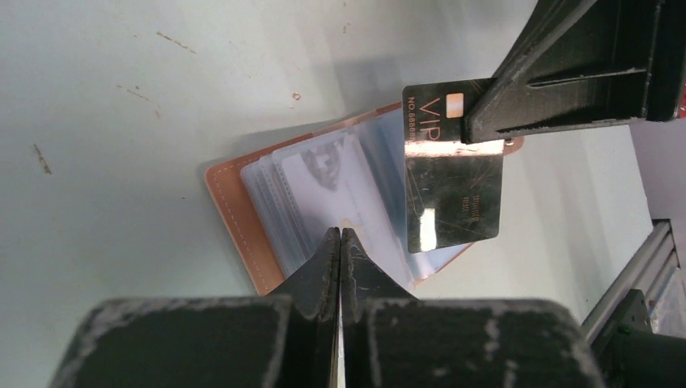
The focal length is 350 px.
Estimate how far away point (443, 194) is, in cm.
17.5
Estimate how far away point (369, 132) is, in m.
0.190
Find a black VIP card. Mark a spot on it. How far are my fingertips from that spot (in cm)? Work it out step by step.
Where the fingertips would meet: at (341, 236), depth ≈ 14.9 cm
Black VIP card: at (453, 169), depth ≈ 17.2 cm
Ahead = object depth − fingertip depth = 17.2 − 14.9 = 2.3 cm
Right of the fingertips ≈ 5.5 cm
Down from the fingertips ≈ -3.1 cm
Straight-line distance = √(ahead² + right² + down²) = √(2.3² + 5.5² + (-3.1)²) = 6.7 cm
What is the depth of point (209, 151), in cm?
14.8
